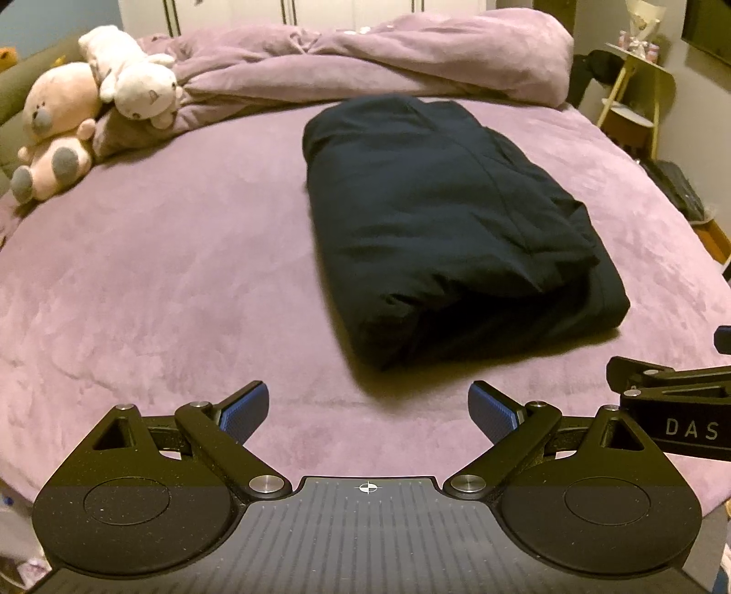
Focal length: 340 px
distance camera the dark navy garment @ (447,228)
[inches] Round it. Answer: It's roughly 9in from the lens.
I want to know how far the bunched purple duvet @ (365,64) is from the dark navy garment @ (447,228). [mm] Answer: 646mm
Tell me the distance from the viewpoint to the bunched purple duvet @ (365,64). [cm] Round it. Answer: Depth: 65cm.
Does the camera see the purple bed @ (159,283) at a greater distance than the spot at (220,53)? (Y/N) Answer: N.
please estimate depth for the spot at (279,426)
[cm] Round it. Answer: The depth is 25cm.
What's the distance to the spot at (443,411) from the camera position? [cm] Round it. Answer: Maybe 25cm.
